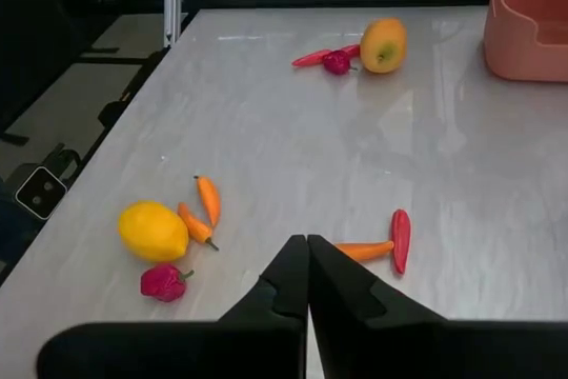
Is the gripper lined up with the red pepper at column 400, row 219 to within 0.05 metres? Return a boolean.
Answer: false
What's the spacing between the jaw tips and the fruit at column 383, row 40? [meters] A rough figure will do. Leave out the unit.
Answer: 0.37
How far forward along the gripper's pointing direction does the red pepper at column 400, row 219 sit relative to the gripper's fingertips? [meters] A rough figure will do. Leave out the unit.
Answer: 0.17
